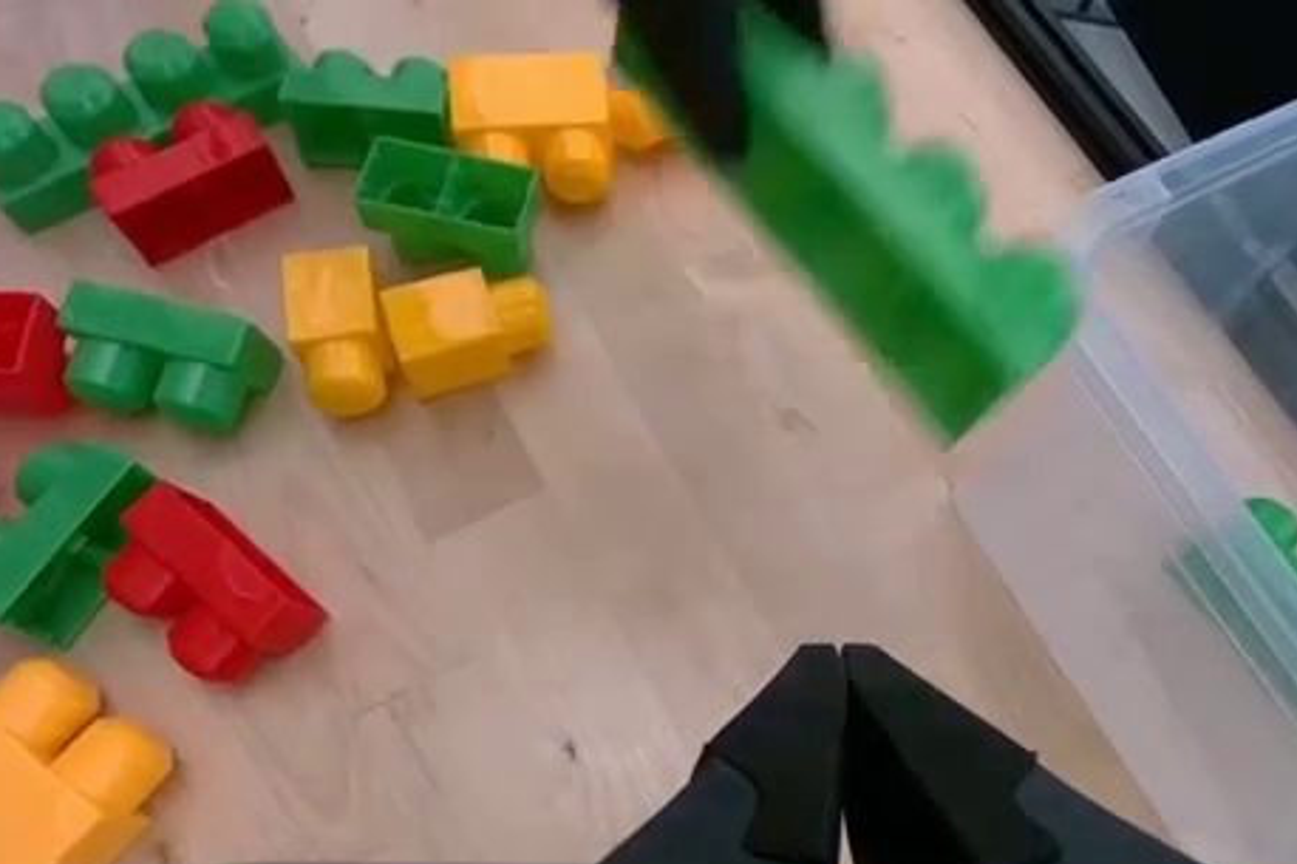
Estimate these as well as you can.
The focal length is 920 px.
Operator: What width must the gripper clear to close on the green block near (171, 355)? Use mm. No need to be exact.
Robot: 38
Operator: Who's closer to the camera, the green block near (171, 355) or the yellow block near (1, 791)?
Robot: yellow block
